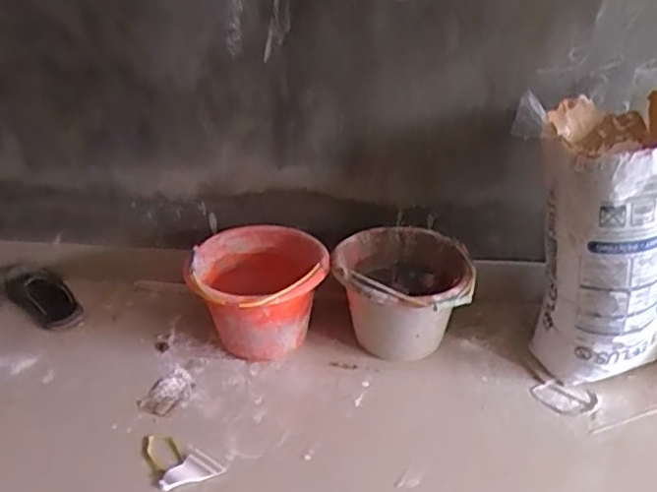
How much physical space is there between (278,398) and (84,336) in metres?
0.527

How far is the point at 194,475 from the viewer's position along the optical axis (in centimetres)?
104.5

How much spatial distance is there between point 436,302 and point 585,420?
0.360 meters

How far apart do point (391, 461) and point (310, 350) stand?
0.348m

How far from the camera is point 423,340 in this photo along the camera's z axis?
4.196 feet

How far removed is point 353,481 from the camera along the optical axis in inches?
41.05

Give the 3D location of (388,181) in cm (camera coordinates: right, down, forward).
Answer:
(14.0, -15.2, 145.6)

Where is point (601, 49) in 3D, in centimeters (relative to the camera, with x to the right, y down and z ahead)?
(55.0, -39.6, 124.6)

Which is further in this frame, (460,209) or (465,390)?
(460,209)

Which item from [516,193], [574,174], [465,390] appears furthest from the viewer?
[516,193]

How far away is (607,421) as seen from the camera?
116.4 centimetres

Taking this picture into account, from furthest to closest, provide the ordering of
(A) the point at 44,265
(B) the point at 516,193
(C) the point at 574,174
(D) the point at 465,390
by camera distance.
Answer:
(A) the point at 44,265 → (B) the point at 516,193 → (D) the point at 465,390 → (C) the point at 574,174

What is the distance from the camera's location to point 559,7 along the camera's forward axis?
3.925ft

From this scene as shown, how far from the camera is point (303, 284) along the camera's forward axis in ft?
3.970

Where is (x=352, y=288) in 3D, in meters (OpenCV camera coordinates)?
(0.047, 0.084, 1.212)

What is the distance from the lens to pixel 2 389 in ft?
4.312

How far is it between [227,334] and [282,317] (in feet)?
0.402

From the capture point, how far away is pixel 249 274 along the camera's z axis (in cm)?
143.2

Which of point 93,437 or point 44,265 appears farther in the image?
point 44,265

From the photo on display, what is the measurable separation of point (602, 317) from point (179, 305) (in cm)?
92.0

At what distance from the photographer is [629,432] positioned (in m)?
1.141

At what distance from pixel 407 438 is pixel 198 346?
20.95 inches

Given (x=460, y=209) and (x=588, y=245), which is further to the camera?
(x=460, y=209)
